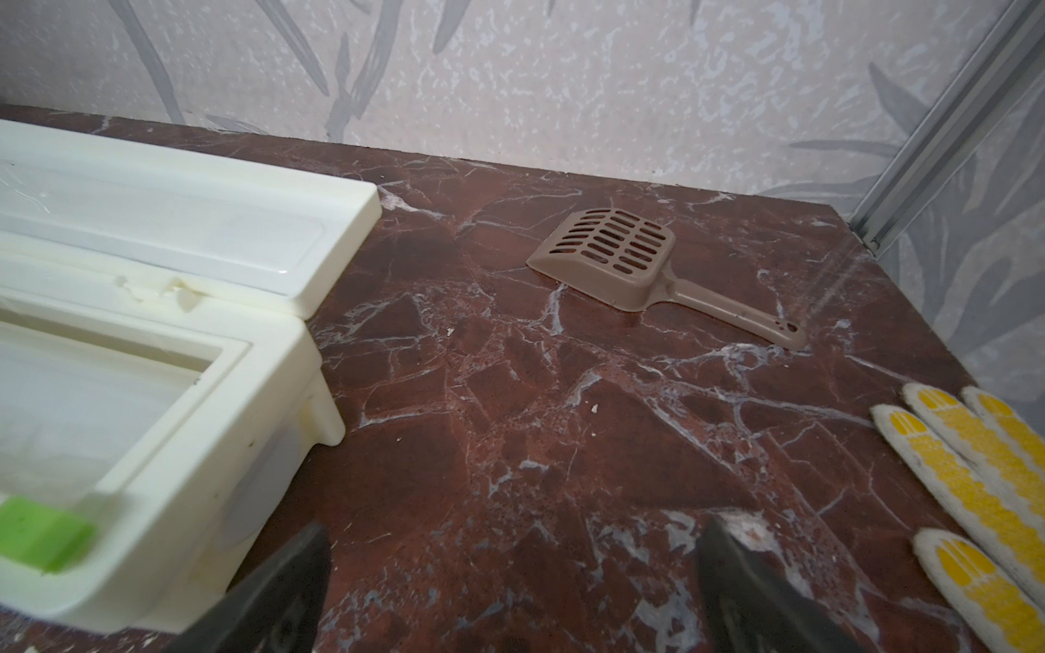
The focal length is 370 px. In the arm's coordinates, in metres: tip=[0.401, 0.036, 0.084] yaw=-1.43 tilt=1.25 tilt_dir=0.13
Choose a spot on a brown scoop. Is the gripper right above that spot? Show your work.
Brown scoop: at (616, 260)
Going straight down, the gripper lands at: (504, 605)
Gap right in the picture ≈ 0.076 m
Gap up in the picture ≈ 0.189 m
Picture right, in the arm's axes = (cos(yaw), sin(yaw)) = (cos(-1.43), sin(-1.43)) = (0.140, -0.990)
Picture up, in the arm's axes = (-sin(yaw), cos(yaw)) = (0.990, 0.140)
Move = gap right × picture right + gap up × picture up = 0.076 × (0.140, -0.990) + 0.189 × (0.990, 0.140) = (0.198, -0.049) m
Goal = tip + move = (0.401, 0.036) + (0.198, -0.049) = (0.599, -0.013) m
Distance to move = √(0.198² + (-0.049)²) = 0.204 m
Lined up (within 0.02 m)? 0.204 ≥ 0.02, so no
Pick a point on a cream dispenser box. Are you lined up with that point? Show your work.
Cream dispenser box: at (169, 395)
Going straight down, the gripper lands at: (504, 605)
Gap right in the picture ≈ -0.117 m
Gap up in the picture ≈ 0.040 m
Picture right, in the arm's axes = (cos(yaw), sin(yaw)) = (cos(-1.43), sin(-1.43)) = (0.140, -0.990)
Picture up, in the arm's axes = (-sin(yaw), cos(yaw)) = (0.990, 0.140)
Move = gap right × picture right + gap up × picture up = -0.117 × (0.140, -0.990) + 0.040 × (0.990, 0.140) = (0.023, 0.121) m
Goal = tip + move = (0.401, 0.036) + (0.023, 0.121) = (0.424, 0.157) m
Distance to move = √(0.023² + 0.121²) = 0.123 m
Lined up (within 0.02 m)? 0.123 ≥ 0.02, so no
